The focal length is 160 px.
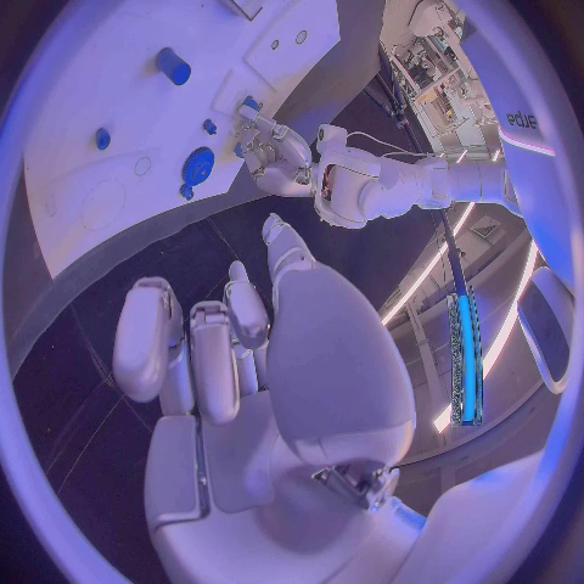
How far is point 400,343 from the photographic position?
2.448 m

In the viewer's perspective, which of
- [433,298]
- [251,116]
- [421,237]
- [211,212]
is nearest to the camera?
[251,116]

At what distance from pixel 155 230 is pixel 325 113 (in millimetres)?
585

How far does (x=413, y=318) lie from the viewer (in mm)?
2239

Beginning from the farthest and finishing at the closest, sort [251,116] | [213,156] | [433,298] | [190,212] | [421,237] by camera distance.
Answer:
[433,298], [421,237], [190,212], [213,156], [251,116]

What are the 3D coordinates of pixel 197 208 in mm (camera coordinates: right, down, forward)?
(-204, -154, 329)

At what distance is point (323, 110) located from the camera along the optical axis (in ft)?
1.290

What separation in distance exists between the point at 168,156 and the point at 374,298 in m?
1.319

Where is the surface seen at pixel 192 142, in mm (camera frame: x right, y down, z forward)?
(-136, -174, 178)

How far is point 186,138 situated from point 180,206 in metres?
0.132

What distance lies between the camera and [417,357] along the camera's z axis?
6.704ft

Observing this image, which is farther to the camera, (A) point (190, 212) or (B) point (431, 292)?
(B) point (431, 292)

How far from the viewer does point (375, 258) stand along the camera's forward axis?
1.065 metres

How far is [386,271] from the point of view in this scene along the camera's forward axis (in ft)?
3.629

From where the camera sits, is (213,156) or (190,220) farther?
(190,220)

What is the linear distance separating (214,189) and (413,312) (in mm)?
3070

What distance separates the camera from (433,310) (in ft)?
7.362

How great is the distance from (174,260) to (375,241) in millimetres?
1205

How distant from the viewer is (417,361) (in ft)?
6.711

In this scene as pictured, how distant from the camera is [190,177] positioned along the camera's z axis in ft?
0.692

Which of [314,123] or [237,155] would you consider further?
[314,123]

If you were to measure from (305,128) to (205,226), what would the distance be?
2.037ft

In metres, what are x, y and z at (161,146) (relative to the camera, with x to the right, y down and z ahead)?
(-0.155, -0.144, 0.137)
